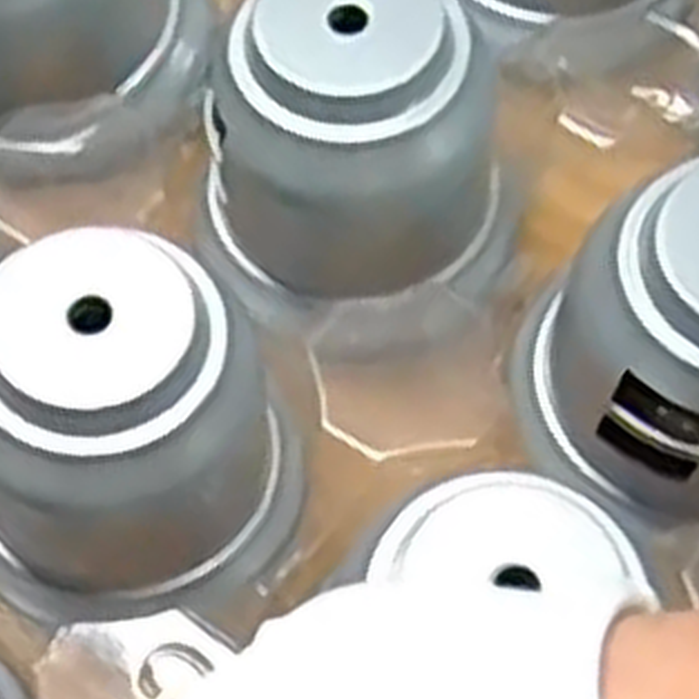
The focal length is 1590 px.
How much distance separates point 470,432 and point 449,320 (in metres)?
0.030

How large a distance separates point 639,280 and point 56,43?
185 mm

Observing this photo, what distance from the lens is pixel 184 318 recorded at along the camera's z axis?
35.5 centimetres

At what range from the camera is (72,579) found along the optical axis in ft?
1.288

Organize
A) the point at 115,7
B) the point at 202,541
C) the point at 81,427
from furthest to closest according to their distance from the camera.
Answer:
1. the point at 115,7
2. the point at 202,541
3. the point at 81,427

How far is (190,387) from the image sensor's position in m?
0.355

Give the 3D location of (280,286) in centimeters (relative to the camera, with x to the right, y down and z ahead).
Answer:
(-1.9, -1.7, 43.8)

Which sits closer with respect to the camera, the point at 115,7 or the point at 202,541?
the point at 202,541

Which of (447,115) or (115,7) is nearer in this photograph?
(447,115)

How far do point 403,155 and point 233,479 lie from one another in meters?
0.093

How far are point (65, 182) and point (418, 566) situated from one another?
7.75 inches

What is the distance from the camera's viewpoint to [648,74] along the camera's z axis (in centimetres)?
47.4

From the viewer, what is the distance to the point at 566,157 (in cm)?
47.1

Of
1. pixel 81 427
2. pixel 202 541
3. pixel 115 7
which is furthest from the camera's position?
pixel 115 7

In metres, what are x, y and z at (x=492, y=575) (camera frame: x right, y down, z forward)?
(0.029, 0.045, 0.319)

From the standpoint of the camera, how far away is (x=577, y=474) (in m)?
0.411

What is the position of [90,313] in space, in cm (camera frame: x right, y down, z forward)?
(-5.7, -0.8, 35.1)

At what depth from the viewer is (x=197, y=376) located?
35.6cm

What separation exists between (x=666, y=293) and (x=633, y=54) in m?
0.138

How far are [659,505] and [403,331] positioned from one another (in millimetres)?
79

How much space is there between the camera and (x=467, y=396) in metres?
0.398

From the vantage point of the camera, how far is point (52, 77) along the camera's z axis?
45.7 centimetres
